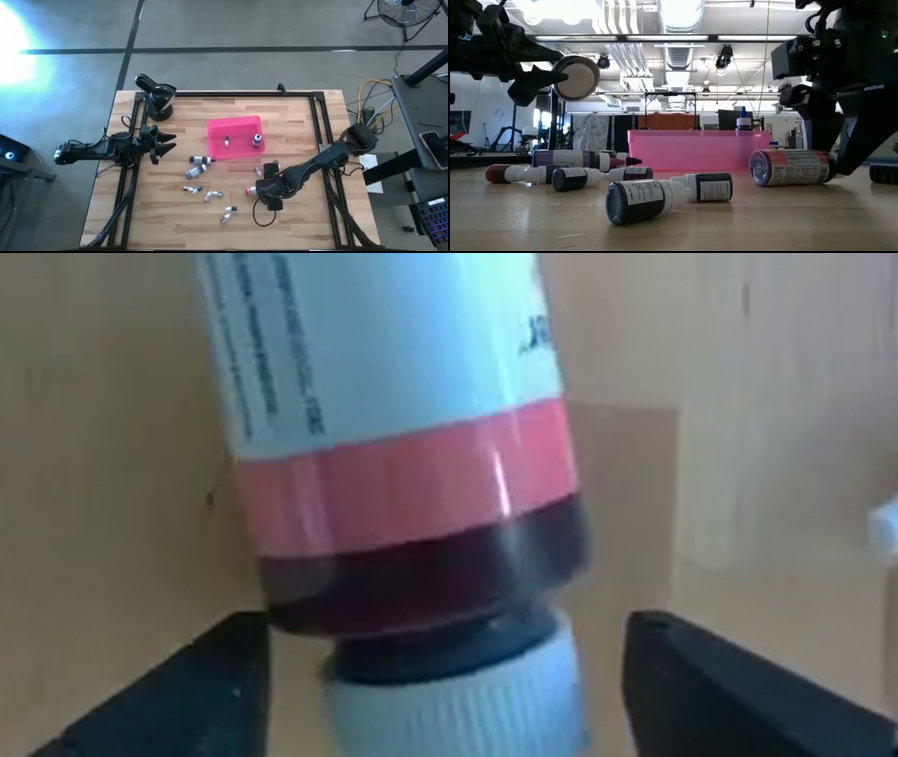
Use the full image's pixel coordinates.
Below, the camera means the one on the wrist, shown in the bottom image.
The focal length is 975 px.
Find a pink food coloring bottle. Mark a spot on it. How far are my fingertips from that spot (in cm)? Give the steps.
Where the fingertips would meet: at (472, 667), depth ≈ 10.9 cm
Pink food coloring bottle: at (360, 284), depth ≈ 8.3 cm
Ahead = object depth - fingertip depth = 8.3 - 10.9 = -2.6 cm
Right of the fingertips ≈ -1.2 cm
Down from the fingertips ≈ -3.7 cm
Total distance = sqrt(ahead^2 + right^2 + down^2) = sqrt((-2.6)^2 + (-1.2)^2 + (-3.7)^2) = 4.7 cm
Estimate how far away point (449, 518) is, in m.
0.086
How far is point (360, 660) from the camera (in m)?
0.093
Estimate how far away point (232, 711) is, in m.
0.085
